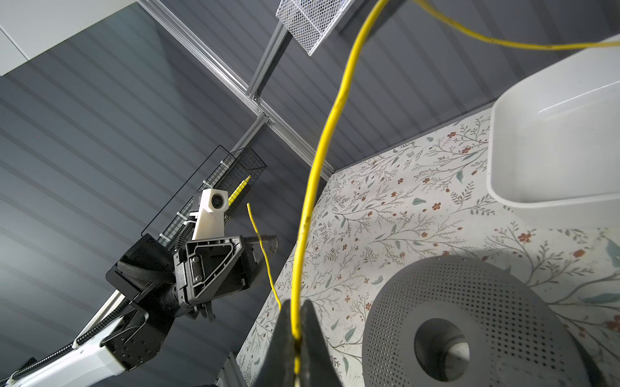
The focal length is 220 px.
please estimate depth for point 235,96
[A] 34 inches [B] 17 inches
A
From point 135,310, how far is point 386,100?
[A] 55 inches [B] 27 inches
B
I want to know how far point 161,241 is from the camera.
[A] 108 inches [B] 25 inches [C] 52 inches
B
Need to know if point 154,215 is further from the camera than point 135,310.
[A] Yes [B] No
A
